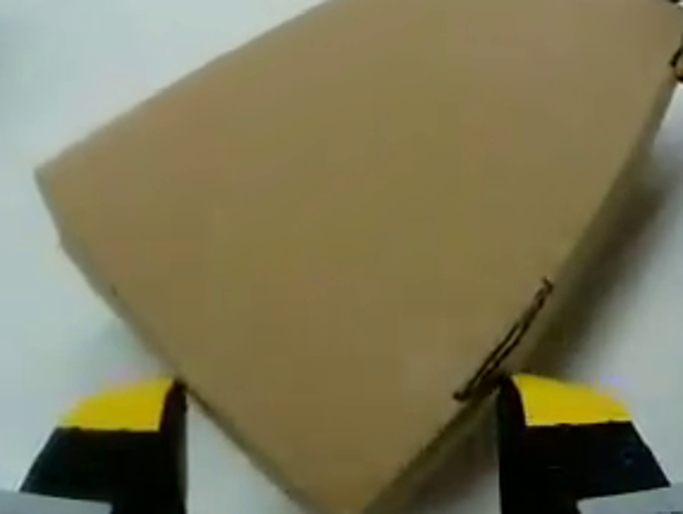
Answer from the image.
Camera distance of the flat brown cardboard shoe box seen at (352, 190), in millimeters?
Looks like 136 mm.
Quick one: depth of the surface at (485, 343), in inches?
About 4.3 in.
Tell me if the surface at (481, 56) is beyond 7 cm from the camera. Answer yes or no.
yes
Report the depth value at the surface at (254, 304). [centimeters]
Looks like 11.8 cm.
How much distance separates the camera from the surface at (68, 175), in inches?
About 5.9 in.
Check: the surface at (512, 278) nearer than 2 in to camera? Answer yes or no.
no
